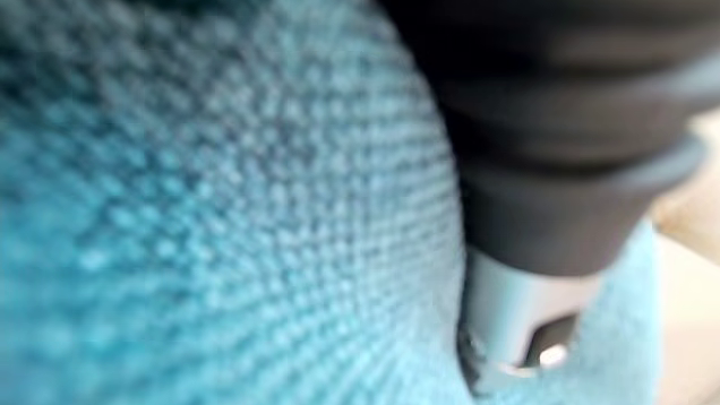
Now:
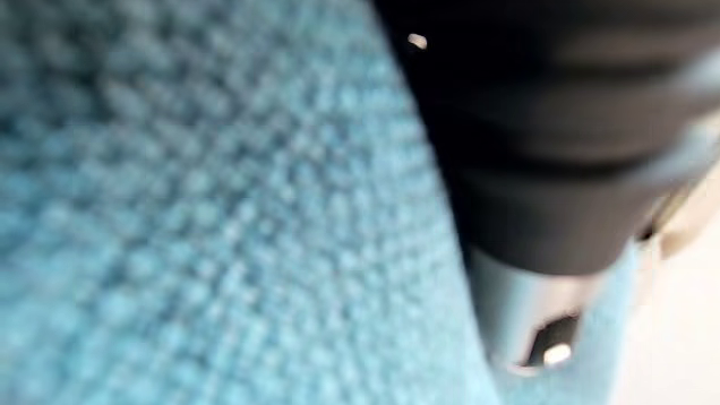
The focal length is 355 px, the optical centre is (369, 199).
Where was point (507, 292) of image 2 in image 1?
moved
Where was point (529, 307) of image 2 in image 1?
moved
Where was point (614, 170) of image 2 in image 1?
on the gripper
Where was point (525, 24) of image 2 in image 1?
on the gripper
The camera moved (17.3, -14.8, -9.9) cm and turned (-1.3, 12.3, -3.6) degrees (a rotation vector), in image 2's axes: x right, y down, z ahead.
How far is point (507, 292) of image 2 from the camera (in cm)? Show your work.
Match in image 1: it moved, so can't triangulate
Depth ≈ 8.5 cm
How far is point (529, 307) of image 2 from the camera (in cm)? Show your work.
Match in image 1: it moved, so can't triangulate
Depth ≈ 8.7 cm
